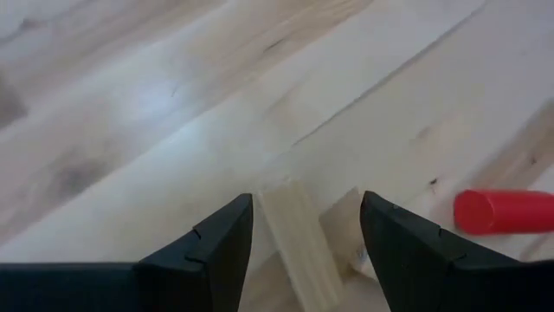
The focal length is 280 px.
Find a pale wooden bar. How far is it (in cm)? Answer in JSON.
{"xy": [298, 247], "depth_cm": 15.8}
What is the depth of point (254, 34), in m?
0.16
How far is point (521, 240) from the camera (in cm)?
21.0
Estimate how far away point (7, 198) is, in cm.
12.6
